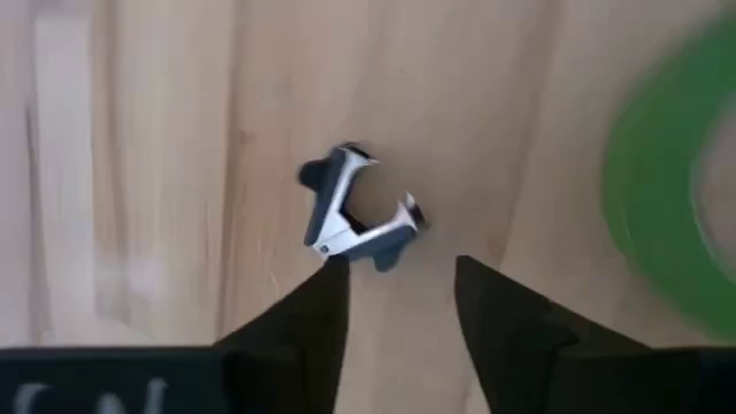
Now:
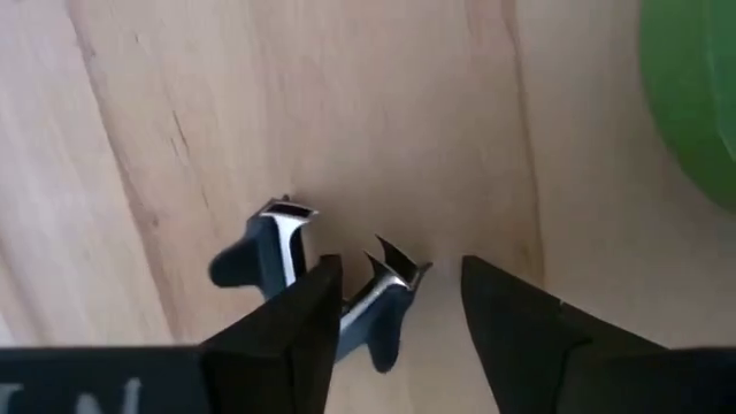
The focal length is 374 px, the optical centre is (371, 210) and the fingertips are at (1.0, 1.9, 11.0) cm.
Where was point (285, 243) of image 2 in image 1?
[346, 173]
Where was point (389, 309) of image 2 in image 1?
[396, 245]
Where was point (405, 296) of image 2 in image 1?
[411, 237]
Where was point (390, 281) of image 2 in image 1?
[407, 219]
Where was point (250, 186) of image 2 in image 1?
[324, 133]
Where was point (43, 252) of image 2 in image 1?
[144, 135]
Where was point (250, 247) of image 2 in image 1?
[326, 166]
